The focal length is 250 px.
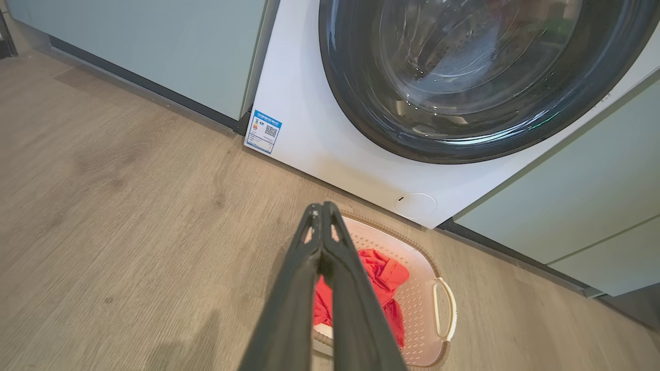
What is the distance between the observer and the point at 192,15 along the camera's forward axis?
1.524 ft

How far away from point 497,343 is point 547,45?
71.3cm

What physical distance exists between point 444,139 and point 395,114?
0.114 meters

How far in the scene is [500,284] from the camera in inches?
31.76

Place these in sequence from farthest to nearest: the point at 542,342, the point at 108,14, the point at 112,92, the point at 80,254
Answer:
1. the point at 542,342
2. the point at 112,92
3. the point at 108,14
4. the point at 80,254

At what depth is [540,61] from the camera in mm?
411

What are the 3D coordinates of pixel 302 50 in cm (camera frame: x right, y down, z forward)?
(-4.8, -23.5, 46.4)

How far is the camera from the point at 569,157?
0.538m

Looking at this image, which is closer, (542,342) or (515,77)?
(515,77)

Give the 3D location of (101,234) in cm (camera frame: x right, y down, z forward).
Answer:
(-40.6, 10.2, 43.7)

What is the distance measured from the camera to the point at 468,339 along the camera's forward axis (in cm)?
62.0

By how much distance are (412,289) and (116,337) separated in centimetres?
52.1

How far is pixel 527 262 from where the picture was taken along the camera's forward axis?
854 mm

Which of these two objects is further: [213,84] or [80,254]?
[213,84]

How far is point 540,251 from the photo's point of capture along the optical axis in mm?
793

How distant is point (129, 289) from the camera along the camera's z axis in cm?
40.5

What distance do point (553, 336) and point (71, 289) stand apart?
3.986ft

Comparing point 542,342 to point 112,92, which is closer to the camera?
point 112,92

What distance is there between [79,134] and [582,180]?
1.154m

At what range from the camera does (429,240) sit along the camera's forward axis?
786 mm

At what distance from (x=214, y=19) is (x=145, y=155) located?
0.337m

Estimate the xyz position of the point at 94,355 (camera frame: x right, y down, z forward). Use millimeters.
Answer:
(-337, 256, 339)

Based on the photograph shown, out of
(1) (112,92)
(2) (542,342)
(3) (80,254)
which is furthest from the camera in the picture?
(2) (542,342)
